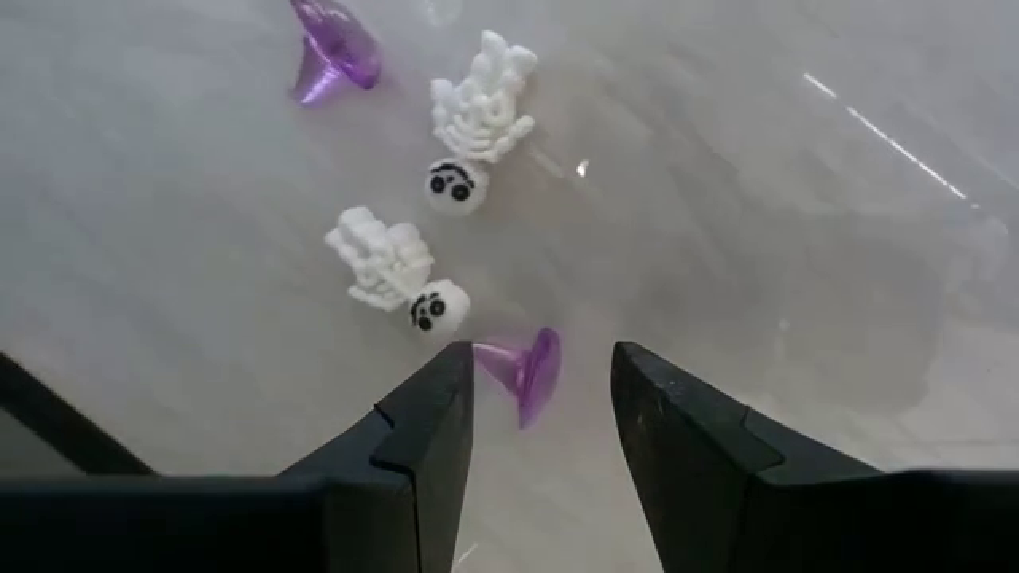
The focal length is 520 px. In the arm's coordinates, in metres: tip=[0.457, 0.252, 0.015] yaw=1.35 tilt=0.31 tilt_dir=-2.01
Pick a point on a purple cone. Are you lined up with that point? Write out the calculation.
Purple cone: at (524, 374)
Going straight down, the gripper lands at: (562, 358)
Gap right in the picture ≈ -0.009 m
Gap up in the picture ≈ -0.004 m
Picture right, in the arm's axes = (cos(yaw), sin(yaw)) = (cos(1.35), sin(1.35)) = (0.219, 0.976)
Picture up, in the arm's axes = (-sin(yaw), cos(yaw)) = (-0.976, 0.219)
Move = gap right × picture right + gap up × picture up = -0.009 × (0.219, 0.976) + (-0.004) × (-0.976, 0.219) = (0.002, -0.010) m
Goal = tip + move = (0.457, 0.252) + (0.002, -0.010) = (0.459, 0.242) m
Length of the move = √(0.002² + (-0.010)²) = 0.010 m
Lined up (within 0.02 m)? 0.010 < 0.02, so yes
